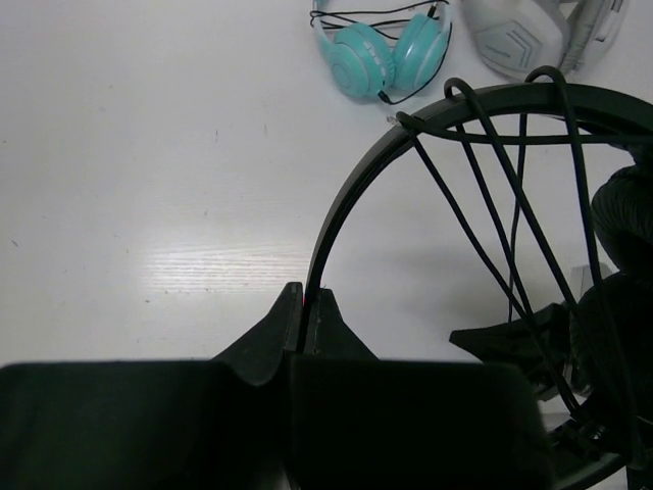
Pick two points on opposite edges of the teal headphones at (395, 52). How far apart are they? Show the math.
Physical size ≈ 15.2 cm
Opposite edges: (321, 51), (445, 53)
Size in the image = √((445 − 321)² + (53 − 51)²) = 124 px
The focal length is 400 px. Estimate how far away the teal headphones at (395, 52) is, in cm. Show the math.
Distance from the camera = focal length × physical size / size in the image = 400 × 15.2 / 124 = 49.0 cm
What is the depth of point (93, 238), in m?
0.501
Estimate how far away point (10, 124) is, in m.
0.512
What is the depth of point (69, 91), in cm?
51.9
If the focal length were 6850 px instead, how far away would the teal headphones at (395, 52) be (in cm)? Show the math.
Distance from the camera = focal length × physical size / size in the image = 6850 × 15.2 / 124 = 839.7 cm
